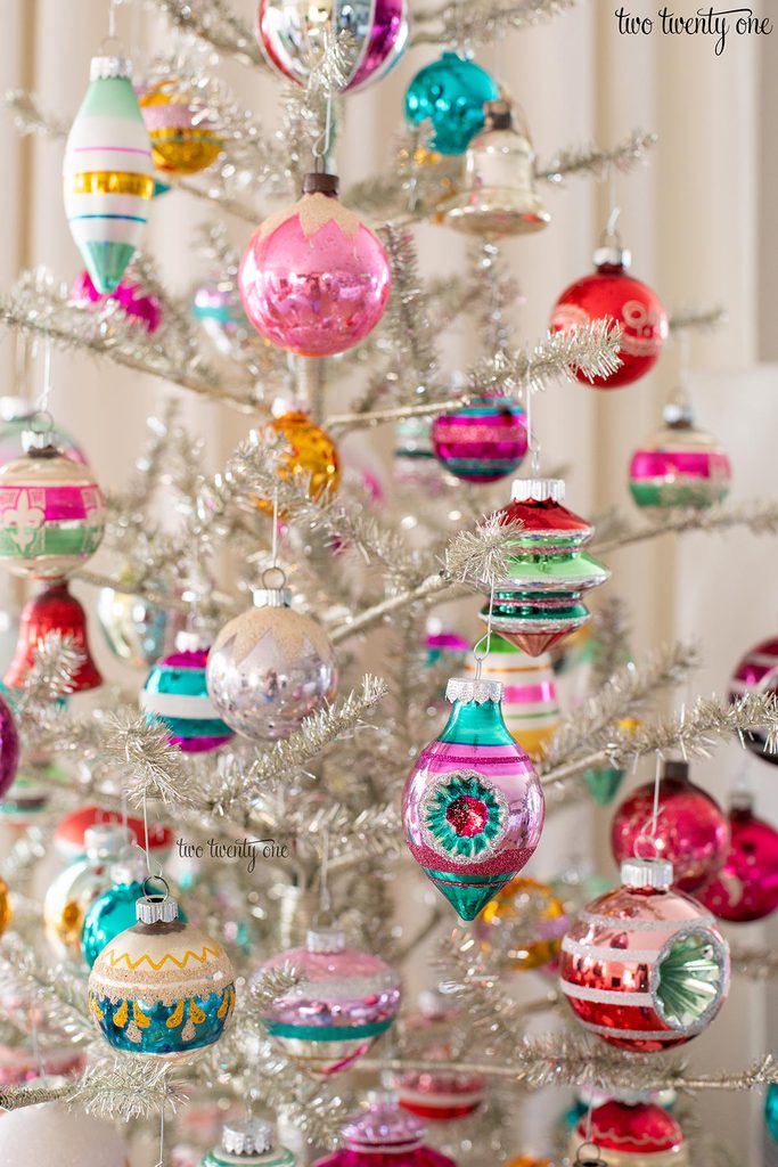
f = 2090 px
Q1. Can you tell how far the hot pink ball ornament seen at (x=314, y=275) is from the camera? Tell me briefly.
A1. It's roughly 831 mm from the lens.

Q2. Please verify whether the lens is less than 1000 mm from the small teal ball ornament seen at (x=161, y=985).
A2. Yes

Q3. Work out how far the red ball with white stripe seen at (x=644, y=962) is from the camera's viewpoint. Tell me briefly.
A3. Approximately 840 mm.

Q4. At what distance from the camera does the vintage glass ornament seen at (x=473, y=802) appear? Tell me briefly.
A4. 789 mm, roughly.

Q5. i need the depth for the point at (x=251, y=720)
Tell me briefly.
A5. It's roughly 842 mm from the lens.

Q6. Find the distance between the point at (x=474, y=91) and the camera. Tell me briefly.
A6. Looks like 984 mm.

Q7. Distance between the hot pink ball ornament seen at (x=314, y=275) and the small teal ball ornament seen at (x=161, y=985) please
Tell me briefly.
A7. Best guess: 284 mm.

